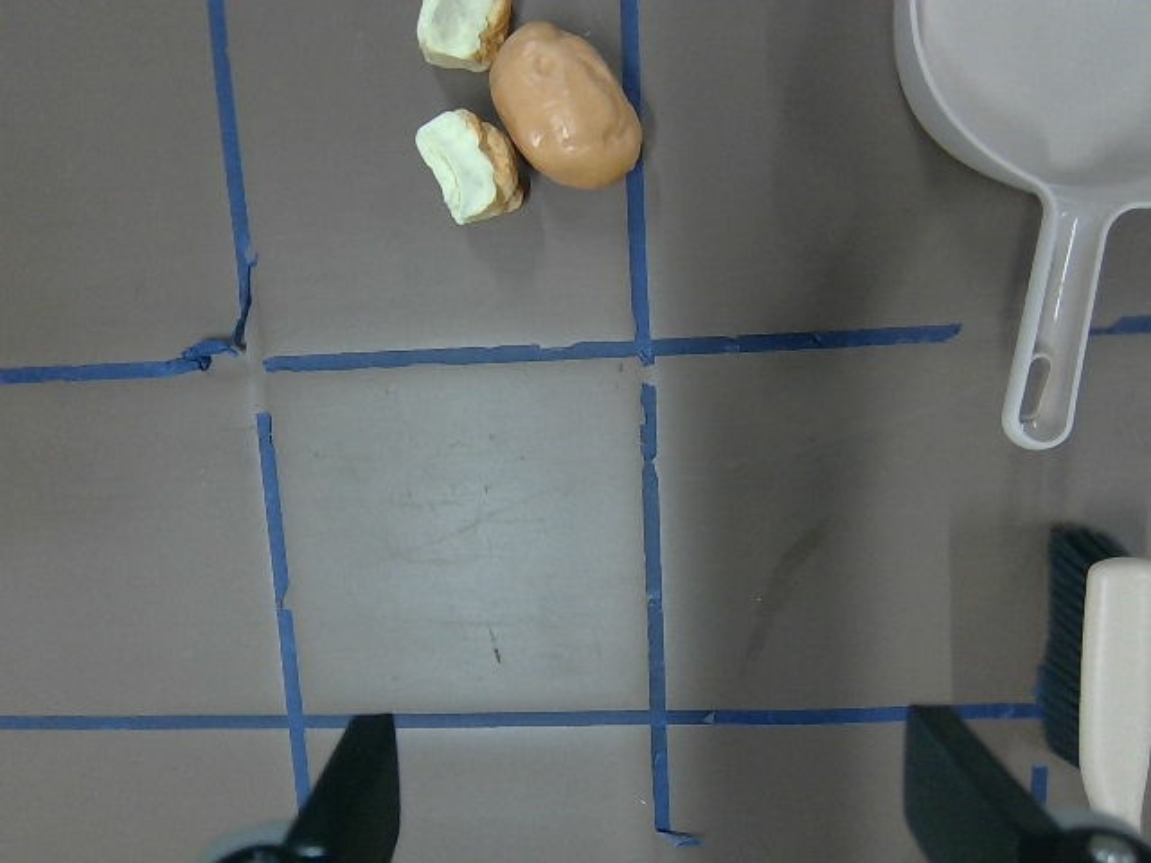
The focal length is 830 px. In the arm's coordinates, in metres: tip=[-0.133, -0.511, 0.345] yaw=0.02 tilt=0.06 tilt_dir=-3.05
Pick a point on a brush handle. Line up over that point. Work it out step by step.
Brush handle: at (1117, 606)
Spot straight below the gripper: (641, 460)
Gap right in the image ≈ 0.257 m
Gap up in the image ≈ -0.076 m
Image right, in the arm's axes = (cos(yaw), sin(yaw)) = (cos(0.02), sin(0.02)) = (1.000, 0.020)
Image up, in the arm's axes = (-sin(yaw), cos(yaw)) = (-0.020, 1.000)
Move = gap right * image right + gap up * image up = 0.257 * (1.000, 0.020) + (-0.076) * (-0.020, 1.000) = (0.259, -0.071) m
New position = tip + move = (-0.133, -0.511) + (0.259, -0.071) = (0.126, -0.582) m
Distance to move = sqrt(0.259^2 + (-0.071)^2) = 0.269 m
Lined up already (within 0.02 m)? 0.269 >= 0.02, so no
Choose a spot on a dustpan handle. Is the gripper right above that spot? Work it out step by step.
Dustpan handle: at (1072, 234)
Spot straight below the gripper: (641, 460)
Gap right in the image ≈ 0.214 m
Gap up in the image ≈ 0.121 m
Image right, in the arm's axes = (cos(yaw), sin(yaw)) = (cos(0.02), sin(0.02)) = (1.000, 0.020)
Image up, in the arm's axes = (-sin(yaw), cos(yaw)) = (-0.020, 1.000)
Move = gap right * image right + gap up * image up = 0.214 * (1.000, 0.020) + 0.121 * (-0.020, 1.000) = (0.212, 0.125) m
New position = tip + move = (-0.133, -0.511) + (0.212, 0.125) = (0.079, -0.386) m
Distance to move = sqrt(0.212^2 + 0.125^2) = 0.246 m
Lined up (within 0.02 m)? 0.246 >= 0.02, so no
